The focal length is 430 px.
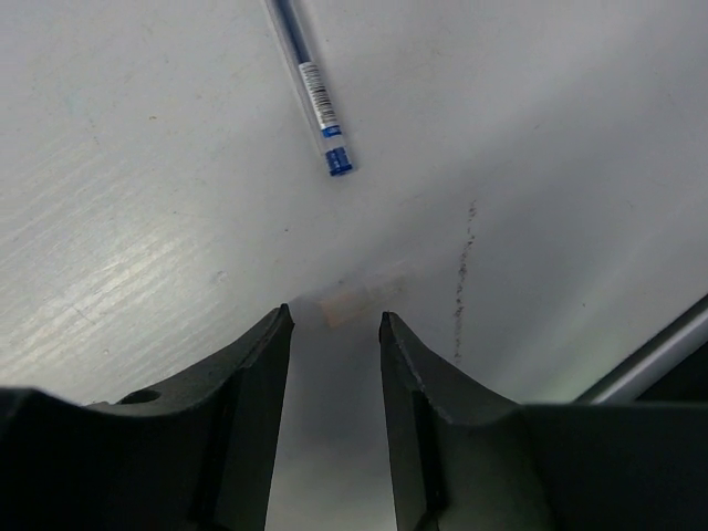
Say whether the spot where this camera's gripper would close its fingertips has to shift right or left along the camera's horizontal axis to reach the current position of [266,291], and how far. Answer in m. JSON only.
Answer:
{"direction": "left", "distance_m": 0.024}

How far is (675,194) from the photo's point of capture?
6.30 inches

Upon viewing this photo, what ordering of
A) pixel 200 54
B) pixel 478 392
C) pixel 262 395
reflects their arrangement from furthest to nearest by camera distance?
pixel 200 54
pixel 262 395
pixel 478 392

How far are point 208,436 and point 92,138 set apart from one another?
4.69 inches

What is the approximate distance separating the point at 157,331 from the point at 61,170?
61 millimetres

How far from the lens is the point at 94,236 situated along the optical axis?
0.14 meters

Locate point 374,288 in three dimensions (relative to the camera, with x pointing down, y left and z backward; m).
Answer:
(0.007, -0.008, -0.153)

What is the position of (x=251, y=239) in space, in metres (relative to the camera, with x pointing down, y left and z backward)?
(-0.010, 0.034, -0.148)

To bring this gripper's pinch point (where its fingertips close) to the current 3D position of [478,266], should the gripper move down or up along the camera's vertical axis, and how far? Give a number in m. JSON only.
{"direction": "up", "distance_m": 0.019}

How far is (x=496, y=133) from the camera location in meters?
0.15

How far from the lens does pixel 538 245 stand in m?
0.16

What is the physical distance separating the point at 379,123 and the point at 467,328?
0.259ft

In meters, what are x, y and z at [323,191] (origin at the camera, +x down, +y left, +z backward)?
(-0.026, 0.010, -0.149)

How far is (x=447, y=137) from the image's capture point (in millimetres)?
151

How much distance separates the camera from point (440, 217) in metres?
0.15

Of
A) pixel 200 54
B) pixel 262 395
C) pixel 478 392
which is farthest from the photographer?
pixel 200 54

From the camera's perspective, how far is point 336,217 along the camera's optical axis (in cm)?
15.0

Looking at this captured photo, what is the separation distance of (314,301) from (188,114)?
0.08 m

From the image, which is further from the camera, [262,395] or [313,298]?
[313,298]

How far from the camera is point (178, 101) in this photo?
0.468 feet

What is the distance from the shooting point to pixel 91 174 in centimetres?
14.2

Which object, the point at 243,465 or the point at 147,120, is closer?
the point at 243,465

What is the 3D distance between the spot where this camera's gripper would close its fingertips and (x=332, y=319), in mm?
3

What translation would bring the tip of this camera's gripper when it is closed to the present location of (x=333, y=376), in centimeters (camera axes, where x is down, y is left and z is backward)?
(2.1, 0.1, -0.5)

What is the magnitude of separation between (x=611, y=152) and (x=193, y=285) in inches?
6.18

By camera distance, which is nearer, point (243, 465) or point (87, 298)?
point (243, 465)

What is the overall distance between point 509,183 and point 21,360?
0.587 ft
